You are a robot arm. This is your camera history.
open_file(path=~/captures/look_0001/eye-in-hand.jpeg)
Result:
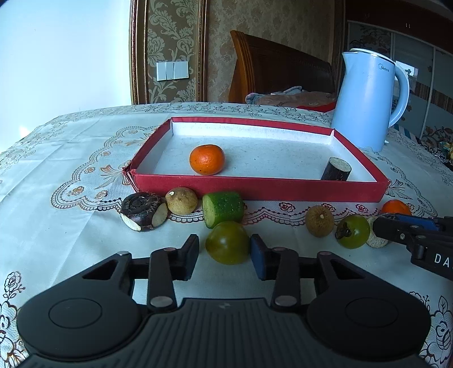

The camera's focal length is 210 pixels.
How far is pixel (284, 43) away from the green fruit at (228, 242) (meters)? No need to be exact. Looks like 1.87 m.
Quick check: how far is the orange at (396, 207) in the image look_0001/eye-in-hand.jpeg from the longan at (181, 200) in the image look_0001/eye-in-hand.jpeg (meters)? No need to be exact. Straight line: 0.24 m.
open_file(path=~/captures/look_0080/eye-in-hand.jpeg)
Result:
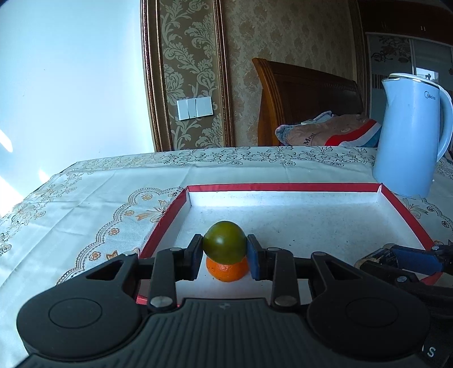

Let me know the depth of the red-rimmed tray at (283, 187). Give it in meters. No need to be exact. 0.30 m.
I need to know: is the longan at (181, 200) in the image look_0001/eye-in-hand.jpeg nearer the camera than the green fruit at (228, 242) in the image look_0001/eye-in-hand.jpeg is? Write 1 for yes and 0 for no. 0
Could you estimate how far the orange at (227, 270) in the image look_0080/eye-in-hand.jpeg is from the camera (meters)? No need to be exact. Roughly 0.18 m.
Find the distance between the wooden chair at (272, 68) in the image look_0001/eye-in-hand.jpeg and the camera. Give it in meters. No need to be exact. Somewhere near 1.29 m.
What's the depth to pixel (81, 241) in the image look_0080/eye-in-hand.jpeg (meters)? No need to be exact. Roughly 0.26 m.
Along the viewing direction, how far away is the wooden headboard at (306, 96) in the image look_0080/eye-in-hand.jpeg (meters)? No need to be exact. 1.30 m or so.
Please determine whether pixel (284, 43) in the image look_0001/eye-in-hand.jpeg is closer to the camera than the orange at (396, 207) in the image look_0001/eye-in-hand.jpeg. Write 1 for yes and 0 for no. 0
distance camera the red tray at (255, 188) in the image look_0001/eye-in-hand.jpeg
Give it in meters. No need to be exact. The red tray at (255, 188) in the image look_0001/eye-in-hand.jpeg sits about 0.22 m away.
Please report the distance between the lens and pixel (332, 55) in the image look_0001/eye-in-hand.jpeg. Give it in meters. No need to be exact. 2.12 m from the camera.
